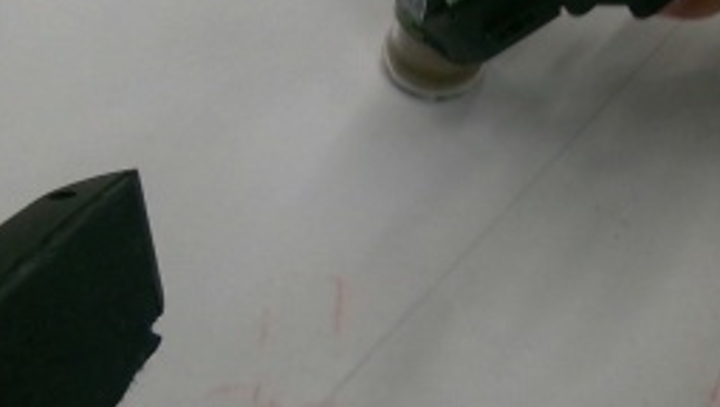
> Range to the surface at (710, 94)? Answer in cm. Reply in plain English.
The estimated depth of the surface at (710, 94) from the camera is 25.5 centimeters.
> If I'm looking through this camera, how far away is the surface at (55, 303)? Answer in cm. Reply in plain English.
Relative to the camera, the surface at (55, 303) sits at a depth of 7.0 centimeters.
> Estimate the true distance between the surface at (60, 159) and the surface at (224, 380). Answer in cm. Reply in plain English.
distance from the surface at (60, 159) to the surface at (224, 380) is roughly 9.7 centimeters
